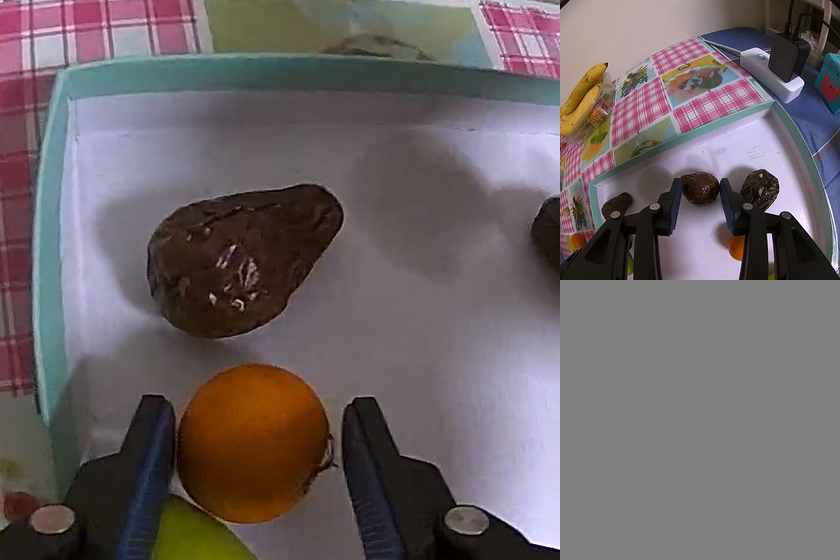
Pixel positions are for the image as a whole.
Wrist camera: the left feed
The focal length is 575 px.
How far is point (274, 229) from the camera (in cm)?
13.4
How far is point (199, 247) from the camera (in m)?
0.127
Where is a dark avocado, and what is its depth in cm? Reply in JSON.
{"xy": [239, 257], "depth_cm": 12.8}
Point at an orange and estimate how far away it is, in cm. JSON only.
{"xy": [253, 442], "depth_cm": 10.7}
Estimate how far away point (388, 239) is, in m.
0.171
